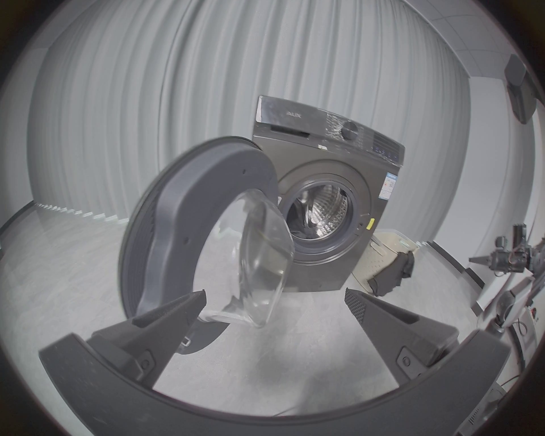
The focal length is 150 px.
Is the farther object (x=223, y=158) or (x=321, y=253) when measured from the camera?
(x=321, y=253)

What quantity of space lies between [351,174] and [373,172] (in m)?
0.098

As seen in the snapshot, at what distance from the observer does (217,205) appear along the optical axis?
0.599 ft

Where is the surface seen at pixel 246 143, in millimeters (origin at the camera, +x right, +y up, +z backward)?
(-43, 126, -232)

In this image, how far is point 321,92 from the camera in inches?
28.86

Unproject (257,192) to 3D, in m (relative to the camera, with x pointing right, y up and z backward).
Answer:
(-0.029, 0.051, -0.291)

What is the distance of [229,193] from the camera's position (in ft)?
0.655

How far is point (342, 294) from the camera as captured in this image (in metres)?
0.799

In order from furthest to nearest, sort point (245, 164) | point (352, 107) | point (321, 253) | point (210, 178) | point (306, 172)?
point (352, 107)
point (321, 253)
point (306, 172)
point (245, 164)
point (210, 178)

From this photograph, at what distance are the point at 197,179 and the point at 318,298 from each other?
34.10 inches

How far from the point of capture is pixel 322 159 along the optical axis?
17.85 inches

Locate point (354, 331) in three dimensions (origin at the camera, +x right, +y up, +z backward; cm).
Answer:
(42.1, -58.2, -57.8)

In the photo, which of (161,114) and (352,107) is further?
(352,107)

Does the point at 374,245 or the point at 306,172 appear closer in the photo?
the point at 306,172

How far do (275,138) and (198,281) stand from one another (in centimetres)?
41.8

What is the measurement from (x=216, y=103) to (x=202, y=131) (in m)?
0.195

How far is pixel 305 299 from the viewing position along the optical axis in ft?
2.437

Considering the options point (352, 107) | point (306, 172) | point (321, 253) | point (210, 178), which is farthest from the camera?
point (352, 107)

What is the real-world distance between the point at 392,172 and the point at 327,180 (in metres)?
0.296

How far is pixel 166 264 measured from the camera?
12.7cm

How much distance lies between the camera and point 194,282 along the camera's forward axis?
17.5 centimetres

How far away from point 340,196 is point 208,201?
582 mm

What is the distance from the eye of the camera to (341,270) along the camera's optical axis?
708 mm
